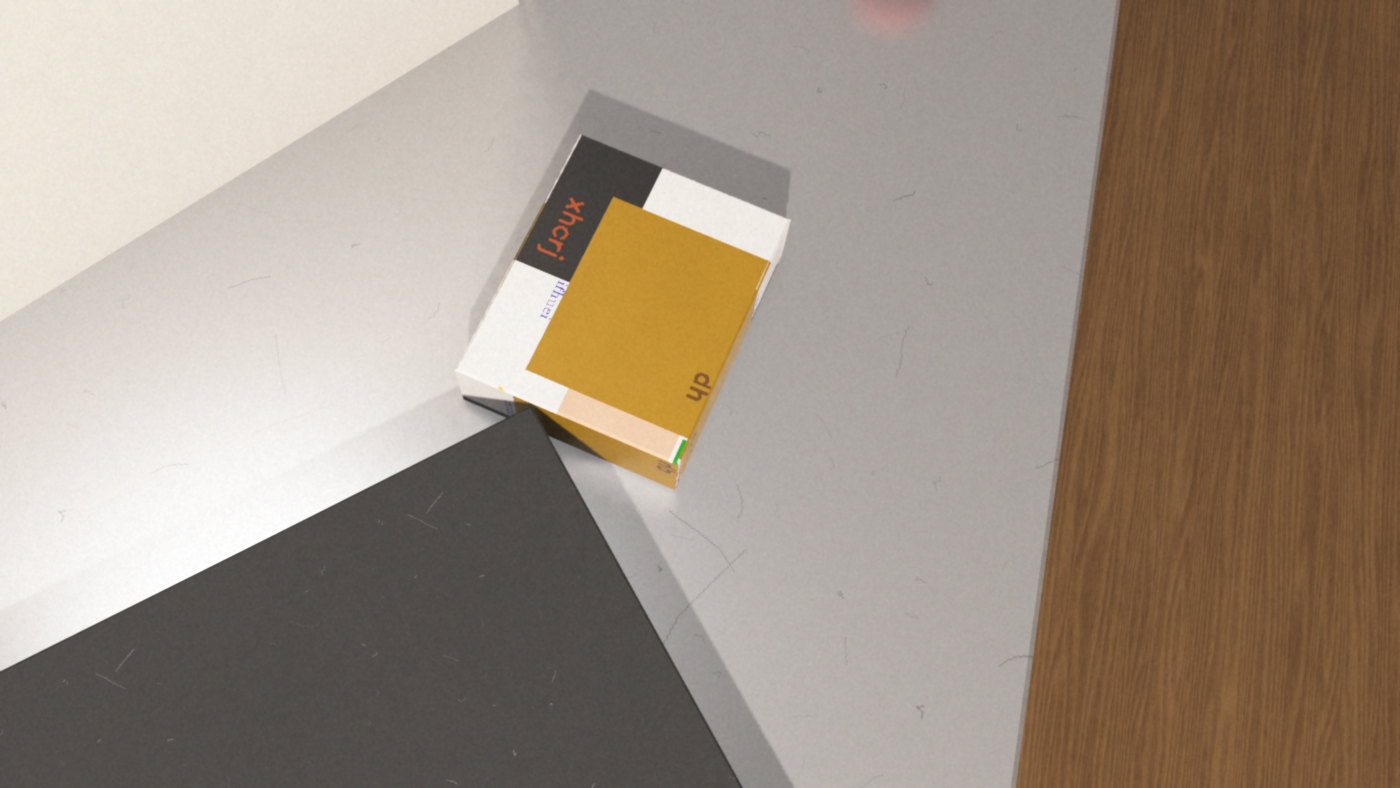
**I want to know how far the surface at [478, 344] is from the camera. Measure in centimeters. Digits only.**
43.4

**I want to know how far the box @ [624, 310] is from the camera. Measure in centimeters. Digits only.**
44.1

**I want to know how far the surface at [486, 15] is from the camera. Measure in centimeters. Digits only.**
50.3

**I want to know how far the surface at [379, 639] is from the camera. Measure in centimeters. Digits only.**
40.1

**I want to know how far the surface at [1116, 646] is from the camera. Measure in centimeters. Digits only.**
139.5

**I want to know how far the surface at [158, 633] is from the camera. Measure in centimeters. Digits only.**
39.8

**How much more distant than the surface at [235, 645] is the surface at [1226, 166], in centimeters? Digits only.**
119.4

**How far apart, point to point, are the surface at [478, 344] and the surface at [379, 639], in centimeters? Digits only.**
9.4

